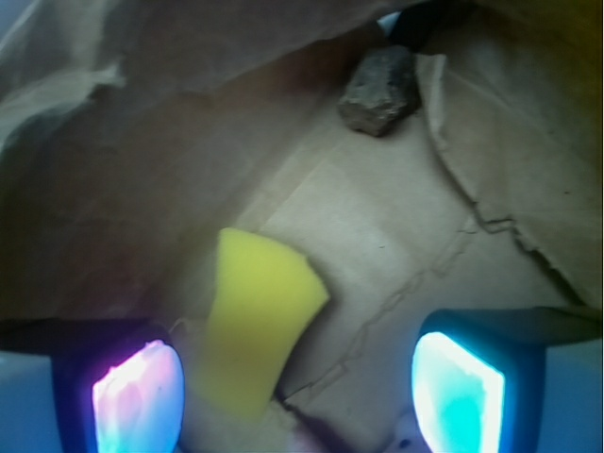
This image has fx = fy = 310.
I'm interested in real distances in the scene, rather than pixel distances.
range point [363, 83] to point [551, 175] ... 3.4 in
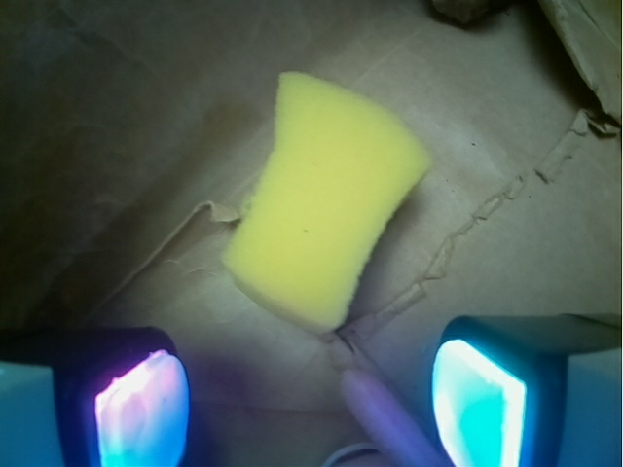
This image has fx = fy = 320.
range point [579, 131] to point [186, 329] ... 5.4 in
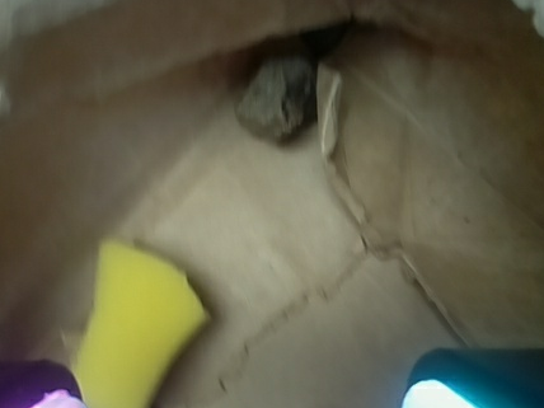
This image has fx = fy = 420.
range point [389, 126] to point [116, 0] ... 4.4 in
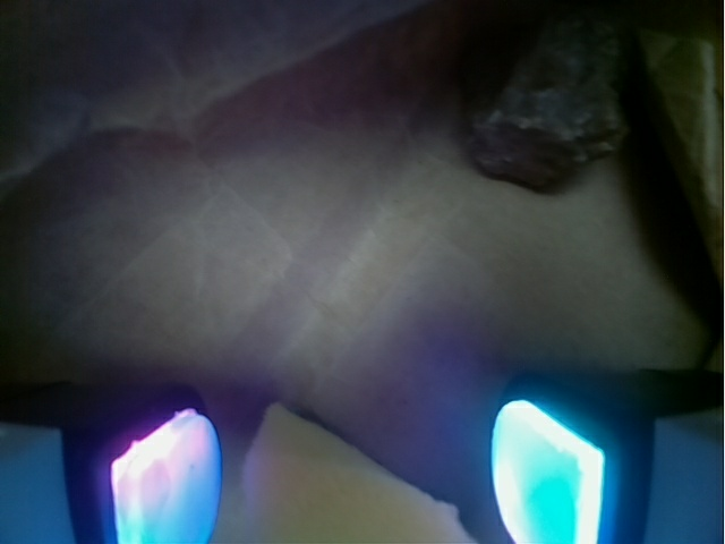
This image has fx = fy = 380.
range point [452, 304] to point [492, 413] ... 0.9 in
